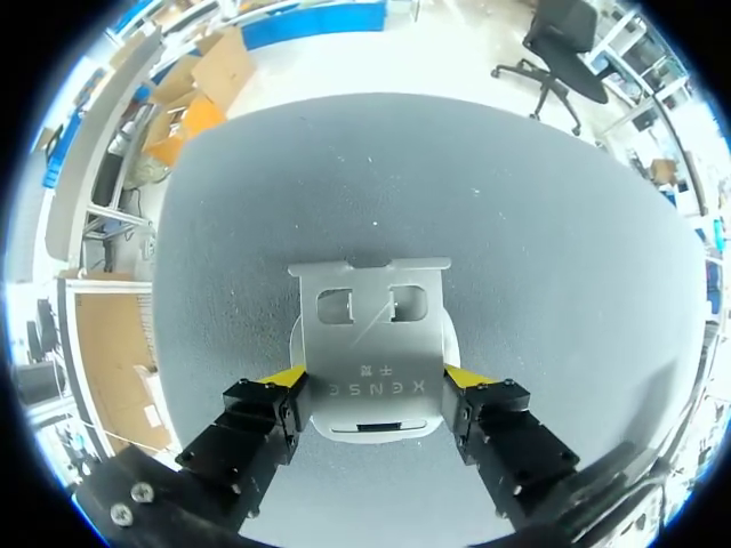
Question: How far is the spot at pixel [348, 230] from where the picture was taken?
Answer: ~5.5 in.

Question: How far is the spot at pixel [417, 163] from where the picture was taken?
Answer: ~5.6 in.

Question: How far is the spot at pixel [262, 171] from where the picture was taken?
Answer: ~5.6 in.

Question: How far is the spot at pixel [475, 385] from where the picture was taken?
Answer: ~3.2 in.

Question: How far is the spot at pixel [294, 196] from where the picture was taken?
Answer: ~5.5 in.

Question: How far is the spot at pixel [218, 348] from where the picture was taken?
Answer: ~5.4 in.

